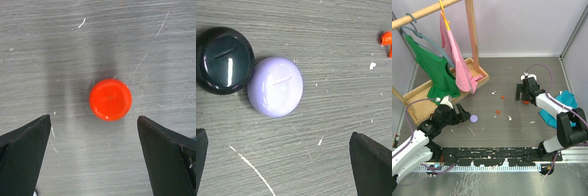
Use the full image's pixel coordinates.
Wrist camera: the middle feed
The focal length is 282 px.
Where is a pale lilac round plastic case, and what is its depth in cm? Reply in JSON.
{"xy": [275, 86], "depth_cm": 22.1}
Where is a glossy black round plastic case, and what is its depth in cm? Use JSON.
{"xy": [221, 60], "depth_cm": 19.4}
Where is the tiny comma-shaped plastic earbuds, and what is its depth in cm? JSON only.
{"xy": [388, 43], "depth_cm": 31.0}
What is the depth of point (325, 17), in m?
0.267
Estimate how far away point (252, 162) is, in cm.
24.1
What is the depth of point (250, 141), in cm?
23.8
